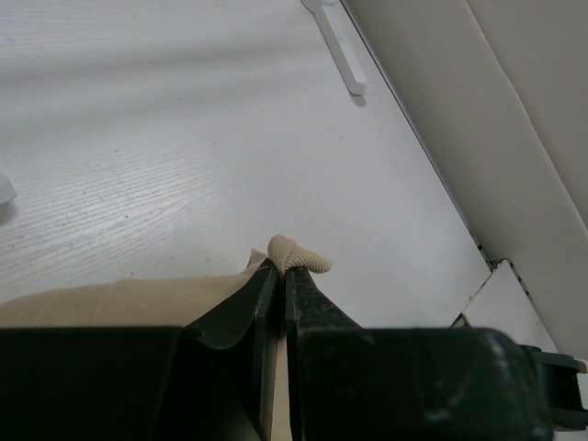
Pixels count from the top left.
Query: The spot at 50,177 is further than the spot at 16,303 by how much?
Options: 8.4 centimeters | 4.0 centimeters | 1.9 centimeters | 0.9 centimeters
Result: 4.0 centimeters
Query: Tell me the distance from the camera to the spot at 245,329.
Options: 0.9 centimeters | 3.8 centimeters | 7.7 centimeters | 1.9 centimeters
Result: 7.7 centimeters
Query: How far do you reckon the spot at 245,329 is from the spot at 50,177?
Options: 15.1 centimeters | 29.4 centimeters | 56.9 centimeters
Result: 29.4 centimeters
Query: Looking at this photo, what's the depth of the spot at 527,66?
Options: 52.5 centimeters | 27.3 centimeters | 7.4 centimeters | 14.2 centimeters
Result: 52.5 centimeters
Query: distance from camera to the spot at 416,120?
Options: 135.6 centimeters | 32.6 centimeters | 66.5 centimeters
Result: 66.5 centimeters
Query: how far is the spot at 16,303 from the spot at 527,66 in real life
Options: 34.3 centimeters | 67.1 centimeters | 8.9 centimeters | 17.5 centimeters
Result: 67.1 centimeters
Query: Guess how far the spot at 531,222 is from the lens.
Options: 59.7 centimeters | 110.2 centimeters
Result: 59.7 centimeters
